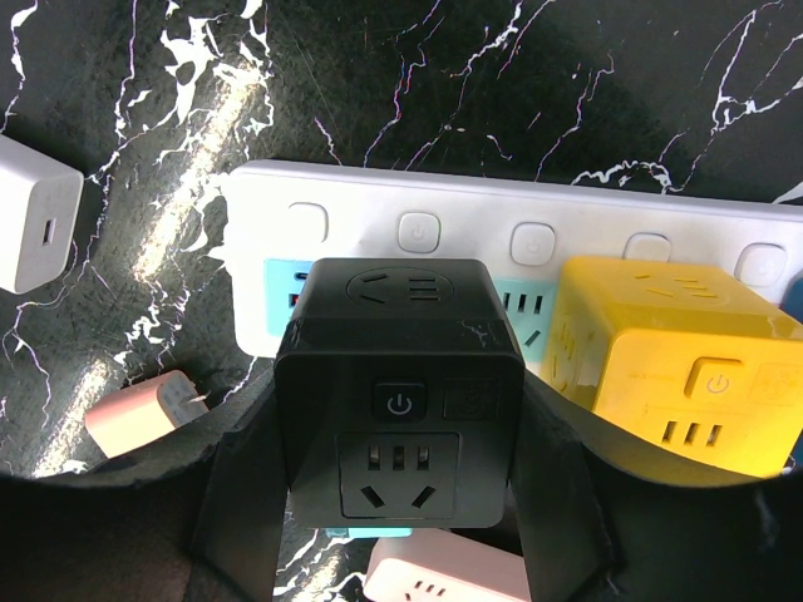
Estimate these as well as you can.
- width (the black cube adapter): 58 millimeters
